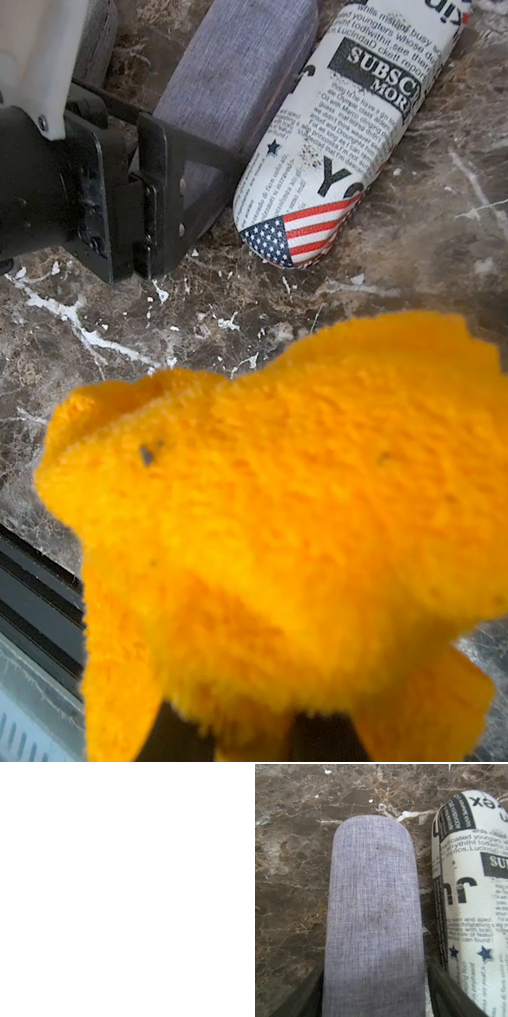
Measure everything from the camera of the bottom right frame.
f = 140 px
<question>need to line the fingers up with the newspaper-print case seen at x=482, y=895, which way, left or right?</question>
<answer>The newspaper-print case seen at x=482, y=895? right.</answer>
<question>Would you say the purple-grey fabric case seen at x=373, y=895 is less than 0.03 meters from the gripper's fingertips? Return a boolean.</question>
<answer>false</answer>
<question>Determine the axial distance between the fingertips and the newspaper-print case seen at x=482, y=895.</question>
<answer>The newspaper-print case seen at x=482, y=895: 0.014 meters.</answer>
